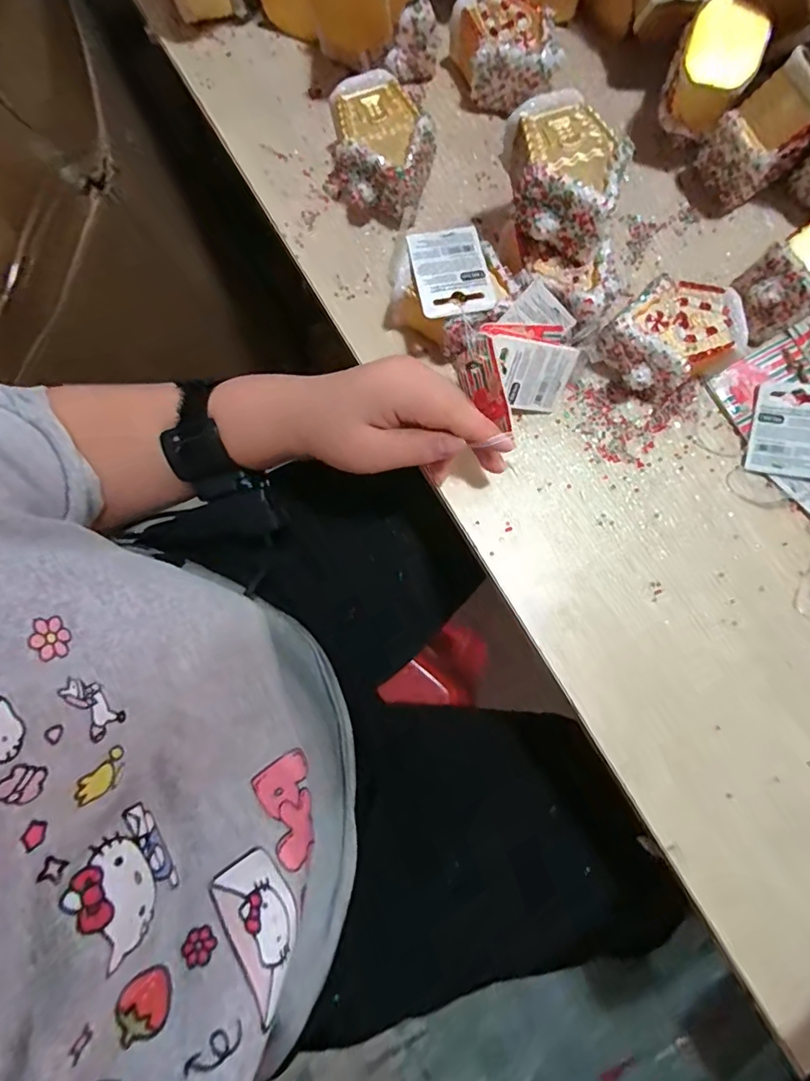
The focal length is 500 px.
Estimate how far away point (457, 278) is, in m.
0.302
